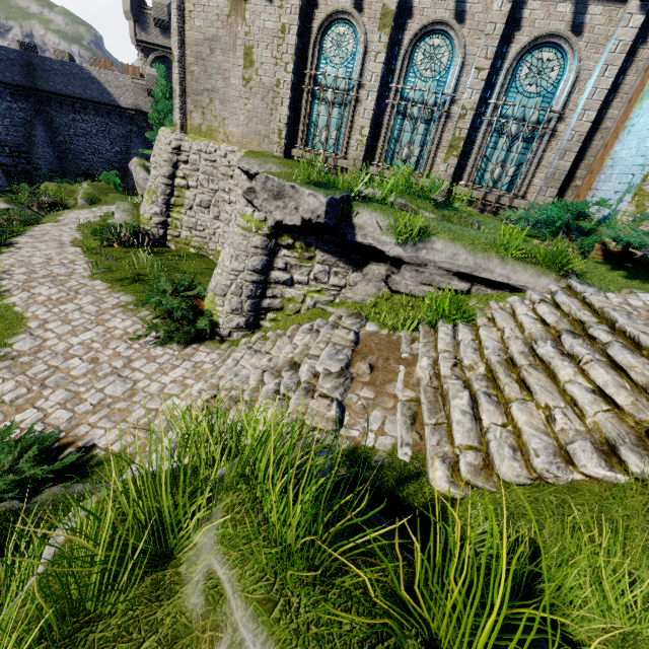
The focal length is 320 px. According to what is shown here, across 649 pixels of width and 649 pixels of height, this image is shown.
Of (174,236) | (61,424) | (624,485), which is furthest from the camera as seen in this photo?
(174,236)

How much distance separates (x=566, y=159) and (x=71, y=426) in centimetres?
1363

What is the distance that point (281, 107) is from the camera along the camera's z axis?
1135 cm

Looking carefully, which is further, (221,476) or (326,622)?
(221,476)

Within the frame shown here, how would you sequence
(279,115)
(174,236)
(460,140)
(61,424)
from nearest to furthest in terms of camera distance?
1. (61,424)
2. (460,140)
3. (279,115)
4. (174,236)

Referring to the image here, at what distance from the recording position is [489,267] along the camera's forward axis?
6.79 meters

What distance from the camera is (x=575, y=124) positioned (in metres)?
8.83

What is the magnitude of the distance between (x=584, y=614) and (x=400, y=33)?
515 inches

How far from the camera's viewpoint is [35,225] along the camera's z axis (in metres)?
16.0

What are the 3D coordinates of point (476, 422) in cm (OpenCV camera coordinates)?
(199, 128, 425)

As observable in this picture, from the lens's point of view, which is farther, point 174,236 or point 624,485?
point 174,236

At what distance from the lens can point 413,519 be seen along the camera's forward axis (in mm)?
3434

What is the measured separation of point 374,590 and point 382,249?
674 cm

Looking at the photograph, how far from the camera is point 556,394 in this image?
13.8ft

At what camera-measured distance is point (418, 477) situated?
3.87 meters

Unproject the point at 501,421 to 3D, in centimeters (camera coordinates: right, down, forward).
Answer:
(225, 123, 412)

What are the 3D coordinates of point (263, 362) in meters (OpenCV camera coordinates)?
(-1.27, 0.79, 6.72)

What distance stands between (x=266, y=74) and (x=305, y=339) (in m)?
10.3

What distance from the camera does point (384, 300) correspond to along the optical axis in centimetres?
820

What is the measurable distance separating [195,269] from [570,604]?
12827 millimetres

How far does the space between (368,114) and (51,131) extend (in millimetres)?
36506

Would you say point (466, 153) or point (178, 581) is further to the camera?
point (466, 153)

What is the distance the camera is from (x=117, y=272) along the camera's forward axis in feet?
36.1
